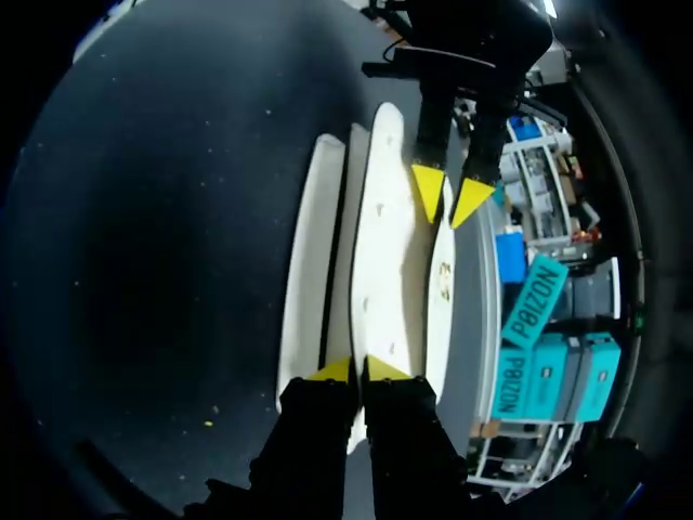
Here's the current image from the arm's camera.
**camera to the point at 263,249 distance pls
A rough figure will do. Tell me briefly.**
Approximately 0.12 metres.

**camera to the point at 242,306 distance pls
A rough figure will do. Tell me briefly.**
Approximately 0.11 metres.

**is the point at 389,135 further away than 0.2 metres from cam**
No

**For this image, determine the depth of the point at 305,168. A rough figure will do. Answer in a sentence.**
The camera is 0.15 metres from the point at 305,168.

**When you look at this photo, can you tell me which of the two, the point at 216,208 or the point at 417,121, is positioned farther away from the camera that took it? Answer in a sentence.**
The point at 417,121 is further away.

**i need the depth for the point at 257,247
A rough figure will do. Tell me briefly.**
0.12 metres or so.

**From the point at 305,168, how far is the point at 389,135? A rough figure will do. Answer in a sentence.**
I'd say 0.06 metres.

